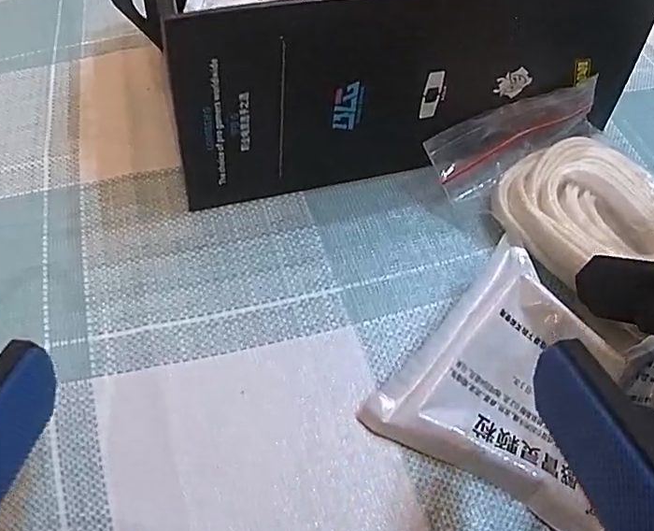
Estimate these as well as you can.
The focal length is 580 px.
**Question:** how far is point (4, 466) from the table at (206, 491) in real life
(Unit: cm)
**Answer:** 6.1

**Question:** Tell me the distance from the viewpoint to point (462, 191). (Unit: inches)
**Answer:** 7.8

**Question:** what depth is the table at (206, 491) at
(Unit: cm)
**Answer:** 13.6

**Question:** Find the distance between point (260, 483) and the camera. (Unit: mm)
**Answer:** 139

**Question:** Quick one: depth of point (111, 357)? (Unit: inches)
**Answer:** 6.0

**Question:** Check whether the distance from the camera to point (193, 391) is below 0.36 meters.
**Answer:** Yes.

